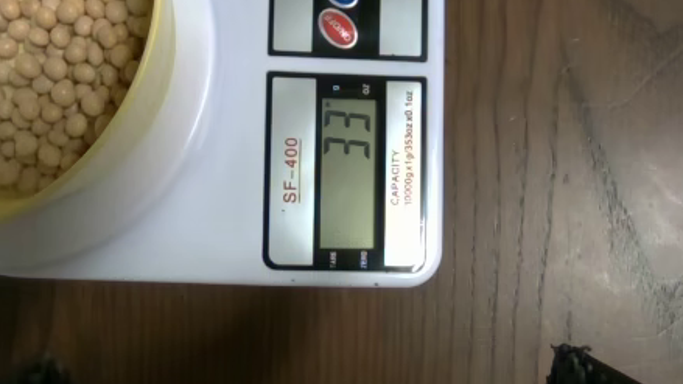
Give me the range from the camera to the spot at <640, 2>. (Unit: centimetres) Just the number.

19.9

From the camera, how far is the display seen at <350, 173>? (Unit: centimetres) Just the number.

17.6

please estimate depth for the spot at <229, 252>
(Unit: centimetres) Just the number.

17.1

